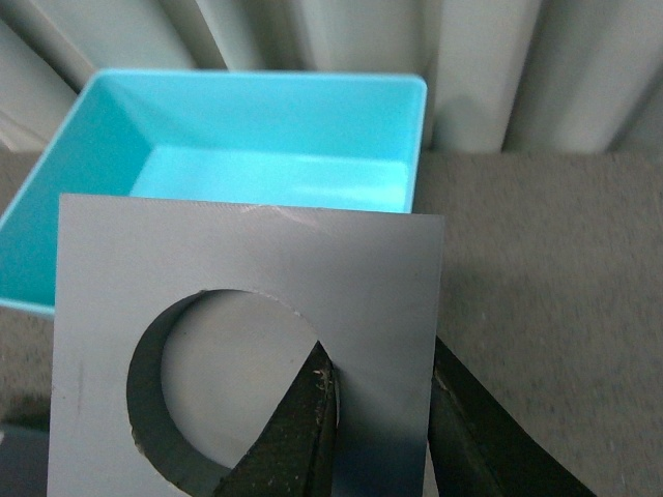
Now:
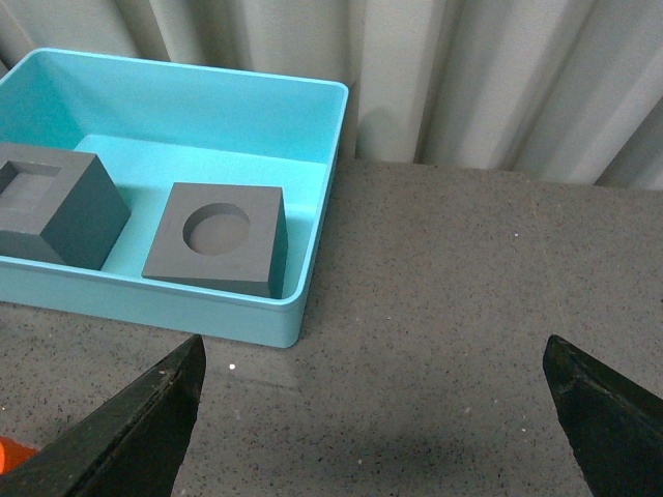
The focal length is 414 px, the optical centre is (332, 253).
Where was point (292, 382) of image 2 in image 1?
hidden
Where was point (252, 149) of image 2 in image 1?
[320, 152]
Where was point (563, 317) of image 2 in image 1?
out of view
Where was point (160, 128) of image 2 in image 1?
[224, 137]
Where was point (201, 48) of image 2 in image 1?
[258, 48]
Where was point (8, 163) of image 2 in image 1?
hidden
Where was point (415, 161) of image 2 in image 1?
[503, 148]
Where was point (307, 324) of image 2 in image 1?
hidden
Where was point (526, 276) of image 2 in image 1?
[647, 290]
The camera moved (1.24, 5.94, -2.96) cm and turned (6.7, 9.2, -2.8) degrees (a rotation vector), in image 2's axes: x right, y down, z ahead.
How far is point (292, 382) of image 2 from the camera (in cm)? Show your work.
Same point in image 1: hidden, so can't triangulate
Depth by eye: about 32.5 cm
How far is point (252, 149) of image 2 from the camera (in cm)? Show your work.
Same point in image 1: (320, 152)
Lens distortion: small
Without the rotation = (320, 152) rotated by (-6.7, -9.2, 2.8) degrees = (257, 199)
Shift in y = 199 - 149 = 50 px
Pixels from centre = 199 - 253 = -54 px
Depth = (focal length * move down - pixels from centre * move ahead) / shift = (414 * 5.94 - (-54) * (-2.96)) / 50 = (2459.16 - 159.84) / 50 = 2299.32 / 50 = 46.0 cm
